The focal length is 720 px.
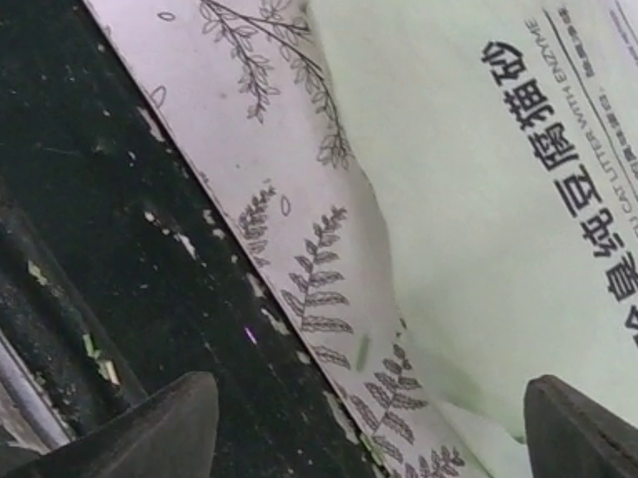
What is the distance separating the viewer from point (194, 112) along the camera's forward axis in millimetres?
196

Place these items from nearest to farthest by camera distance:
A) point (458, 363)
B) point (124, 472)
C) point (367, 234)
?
point (124, 472), point (458, 363), point (367, 234)

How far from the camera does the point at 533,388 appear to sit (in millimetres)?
145

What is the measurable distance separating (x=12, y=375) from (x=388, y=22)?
4.97 inches

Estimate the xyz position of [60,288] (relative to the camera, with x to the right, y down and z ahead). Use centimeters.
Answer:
(-6.4, 1.3, 18.4)

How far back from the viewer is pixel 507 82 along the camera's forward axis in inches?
7.45

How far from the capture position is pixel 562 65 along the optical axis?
195 millimetres

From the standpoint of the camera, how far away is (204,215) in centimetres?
19.3

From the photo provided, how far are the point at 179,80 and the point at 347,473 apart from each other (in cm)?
11.4

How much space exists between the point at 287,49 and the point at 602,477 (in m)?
0.144

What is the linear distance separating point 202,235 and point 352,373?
55mm

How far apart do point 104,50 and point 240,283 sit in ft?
0.225

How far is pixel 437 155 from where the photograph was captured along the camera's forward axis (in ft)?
0.590

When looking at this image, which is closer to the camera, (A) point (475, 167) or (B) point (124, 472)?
(B) point (124, 472)

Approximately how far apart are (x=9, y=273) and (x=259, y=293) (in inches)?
2.41

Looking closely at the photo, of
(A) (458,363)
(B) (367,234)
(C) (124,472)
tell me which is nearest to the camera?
(C) (124,472)

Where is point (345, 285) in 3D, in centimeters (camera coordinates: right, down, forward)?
(0.8, 1.3, 19.8)

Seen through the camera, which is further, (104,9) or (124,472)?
(104,9)

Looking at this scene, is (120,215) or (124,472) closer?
(124,472)

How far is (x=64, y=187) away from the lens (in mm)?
187

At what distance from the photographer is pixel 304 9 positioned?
8.05 inches

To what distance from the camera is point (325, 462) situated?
0.191 meters

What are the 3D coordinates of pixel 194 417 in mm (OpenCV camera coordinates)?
(-23, 34, 136)
